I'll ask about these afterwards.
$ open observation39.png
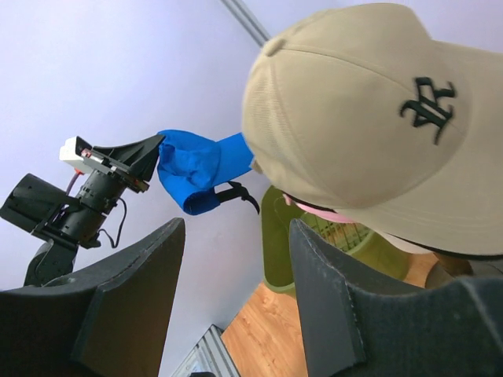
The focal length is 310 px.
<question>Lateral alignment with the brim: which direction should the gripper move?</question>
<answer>right</answer>
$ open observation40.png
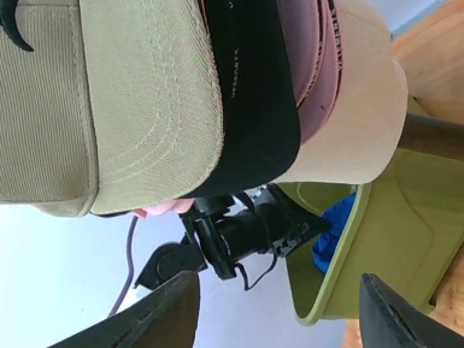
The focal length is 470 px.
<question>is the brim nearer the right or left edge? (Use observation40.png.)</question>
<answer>left</answer>
